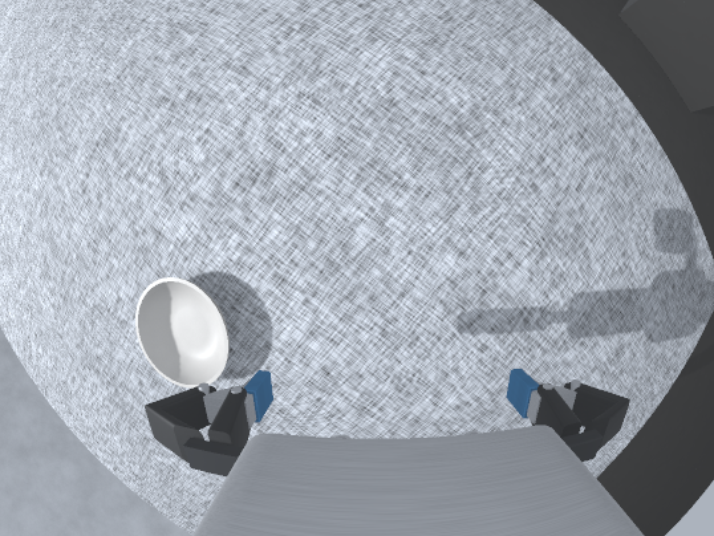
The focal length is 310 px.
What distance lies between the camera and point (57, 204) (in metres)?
0.22

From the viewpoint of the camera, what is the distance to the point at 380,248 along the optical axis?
0.22 meters

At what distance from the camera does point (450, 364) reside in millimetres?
231

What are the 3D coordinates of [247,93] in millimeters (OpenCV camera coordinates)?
(-88, -139, 210)

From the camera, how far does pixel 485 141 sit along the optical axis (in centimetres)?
21.0

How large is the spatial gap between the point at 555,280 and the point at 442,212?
0.11 meters

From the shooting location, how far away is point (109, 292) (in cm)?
23.3

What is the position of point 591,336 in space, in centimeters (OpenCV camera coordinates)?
(21.7, 6.1, 22.5)

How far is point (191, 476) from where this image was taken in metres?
0.26

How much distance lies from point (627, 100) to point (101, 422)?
2.263 feet

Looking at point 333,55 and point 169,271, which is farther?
point 169,271

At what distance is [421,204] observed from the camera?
0.22 metres

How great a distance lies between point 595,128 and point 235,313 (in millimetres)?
353

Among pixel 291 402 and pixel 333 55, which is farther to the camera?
pixel 291 402

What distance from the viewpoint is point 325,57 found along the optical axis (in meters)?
0.20

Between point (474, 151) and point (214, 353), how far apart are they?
25.9cm
